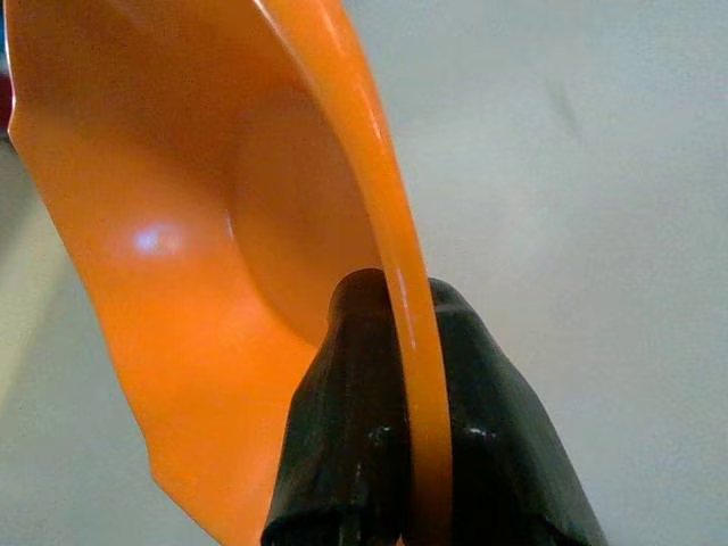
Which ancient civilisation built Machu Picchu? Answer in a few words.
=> The Inca
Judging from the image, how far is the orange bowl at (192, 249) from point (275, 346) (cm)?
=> 5.3 cm
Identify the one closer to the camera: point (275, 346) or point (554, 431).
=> point (554, 431)
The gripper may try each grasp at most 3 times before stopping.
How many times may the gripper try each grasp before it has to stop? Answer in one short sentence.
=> It may try each grasp at most 3 times.
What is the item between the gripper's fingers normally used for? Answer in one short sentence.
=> It looks like a bowl, which is normally used to hold or serve food.
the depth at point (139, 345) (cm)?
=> 19.0 cm
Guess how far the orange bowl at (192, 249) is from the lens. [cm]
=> 18.9 cm
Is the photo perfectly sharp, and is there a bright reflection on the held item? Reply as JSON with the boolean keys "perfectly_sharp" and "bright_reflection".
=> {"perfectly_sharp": false, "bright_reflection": true}
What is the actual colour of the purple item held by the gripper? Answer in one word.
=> Orange
